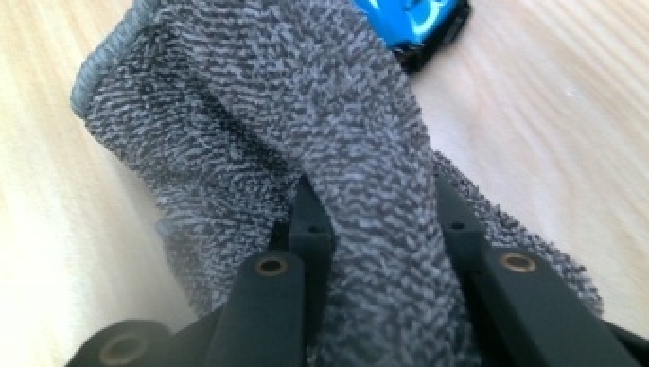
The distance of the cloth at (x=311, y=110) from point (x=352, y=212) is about 23mm.
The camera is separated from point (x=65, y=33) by 155mm.
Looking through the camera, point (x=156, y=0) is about 89mm away.
